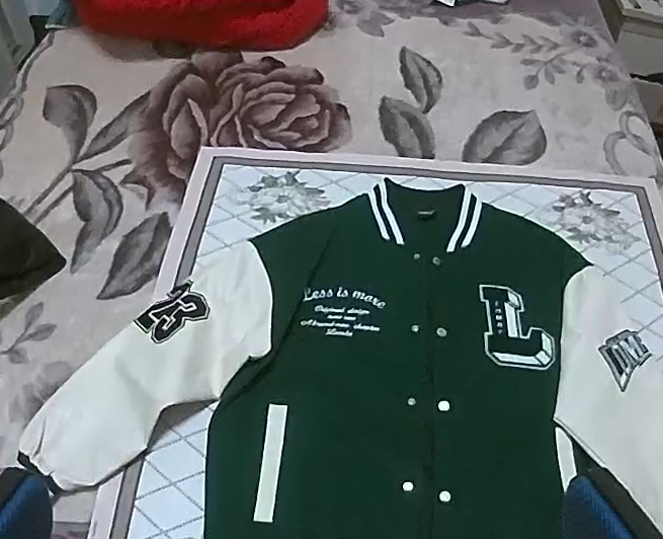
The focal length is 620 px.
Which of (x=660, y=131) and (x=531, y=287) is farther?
(x=660, y=131)

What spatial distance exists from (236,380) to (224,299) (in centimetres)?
13.2

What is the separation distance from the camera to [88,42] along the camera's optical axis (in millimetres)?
1312

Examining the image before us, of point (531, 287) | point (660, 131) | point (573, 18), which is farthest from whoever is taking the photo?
point (660, 131)

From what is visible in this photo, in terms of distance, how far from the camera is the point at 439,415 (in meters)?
0.773

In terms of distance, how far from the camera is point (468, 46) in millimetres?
1288

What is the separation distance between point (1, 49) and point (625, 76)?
6.122 feet

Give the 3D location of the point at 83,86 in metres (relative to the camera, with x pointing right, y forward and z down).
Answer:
(-0.525, 1.205, -0.395)

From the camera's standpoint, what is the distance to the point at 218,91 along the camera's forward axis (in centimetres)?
118.2

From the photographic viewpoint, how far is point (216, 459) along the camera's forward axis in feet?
2.422

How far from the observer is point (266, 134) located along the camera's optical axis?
110.5cm

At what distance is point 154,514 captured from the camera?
0.694 meters

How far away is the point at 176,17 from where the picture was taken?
3.822ft

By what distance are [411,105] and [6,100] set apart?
2.839 feet

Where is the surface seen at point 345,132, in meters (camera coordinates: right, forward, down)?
(0.027, 1.111, -0.251)

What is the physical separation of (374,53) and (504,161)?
396 mm

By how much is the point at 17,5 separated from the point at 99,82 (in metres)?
0.965

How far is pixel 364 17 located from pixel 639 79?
90.6 centimetres

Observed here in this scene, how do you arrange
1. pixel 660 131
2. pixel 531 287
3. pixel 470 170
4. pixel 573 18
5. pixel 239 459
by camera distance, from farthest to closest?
pixel 660 131, pixel 573 18, pixel 470 170, pixel 531 287, pixel 239 459

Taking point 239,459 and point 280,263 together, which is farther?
point 280,263

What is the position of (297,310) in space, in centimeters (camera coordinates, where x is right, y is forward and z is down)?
(-4.9, 87.5, 5.8)

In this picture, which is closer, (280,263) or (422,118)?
(280,263)

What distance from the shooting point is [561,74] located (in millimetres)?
1232
